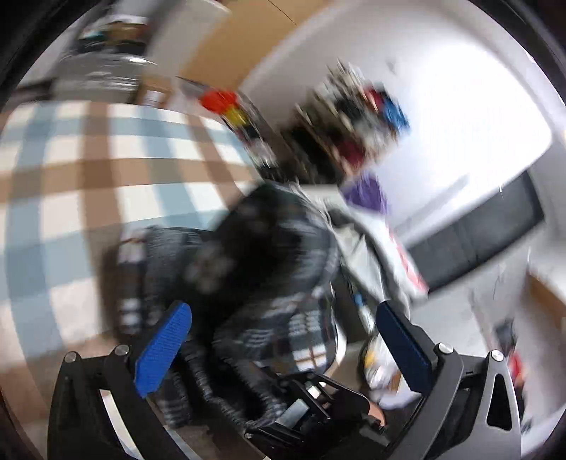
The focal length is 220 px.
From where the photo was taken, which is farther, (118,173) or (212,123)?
(212,123)

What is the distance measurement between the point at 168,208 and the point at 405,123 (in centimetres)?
139.4

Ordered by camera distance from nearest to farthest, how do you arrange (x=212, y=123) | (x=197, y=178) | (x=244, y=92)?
1. (x=197, y=178)
2. (x=212, y=123)
3. (x=244, y=92)

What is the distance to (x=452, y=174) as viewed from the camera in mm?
1042

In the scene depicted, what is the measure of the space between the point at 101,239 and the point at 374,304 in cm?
53.6

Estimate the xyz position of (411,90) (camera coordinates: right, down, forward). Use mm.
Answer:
(893, -1045, 1019)

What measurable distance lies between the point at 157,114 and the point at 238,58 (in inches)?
62.60

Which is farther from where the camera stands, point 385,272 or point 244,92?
point 244,92

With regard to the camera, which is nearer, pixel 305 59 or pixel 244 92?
pixel 305 59

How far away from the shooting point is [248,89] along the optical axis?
5.386ft

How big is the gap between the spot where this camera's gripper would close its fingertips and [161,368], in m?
0.08

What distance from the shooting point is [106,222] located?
0.21 m

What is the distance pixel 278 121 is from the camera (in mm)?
1585

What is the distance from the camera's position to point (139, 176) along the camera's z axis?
27.8cm

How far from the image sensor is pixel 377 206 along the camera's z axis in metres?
1.21

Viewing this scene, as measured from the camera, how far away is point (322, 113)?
47.92 inches

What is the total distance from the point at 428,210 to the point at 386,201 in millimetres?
305

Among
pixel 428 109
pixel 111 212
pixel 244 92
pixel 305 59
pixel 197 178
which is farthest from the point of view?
pixel 244 92

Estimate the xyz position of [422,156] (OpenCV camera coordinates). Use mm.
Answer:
(920, -562, 1124)

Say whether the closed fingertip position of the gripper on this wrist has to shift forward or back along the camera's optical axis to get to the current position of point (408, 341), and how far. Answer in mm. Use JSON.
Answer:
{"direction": "back", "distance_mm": 58}

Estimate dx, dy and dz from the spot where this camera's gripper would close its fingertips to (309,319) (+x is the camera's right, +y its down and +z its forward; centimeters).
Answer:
(2.9, 4.7, 8.9)

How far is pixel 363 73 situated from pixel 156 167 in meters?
1.61

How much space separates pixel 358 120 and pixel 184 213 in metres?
1.21

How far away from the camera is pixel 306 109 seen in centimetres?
124.9

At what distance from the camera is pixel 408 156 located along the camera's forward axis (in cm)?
117.7

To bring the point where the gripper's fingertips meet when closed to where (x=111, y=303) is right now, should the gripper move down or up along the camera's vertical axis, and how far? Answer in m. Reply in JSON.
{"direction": "down", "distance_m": 0.032}

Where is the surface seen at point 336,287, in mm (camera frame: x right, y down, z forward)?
(121, 101, 468)
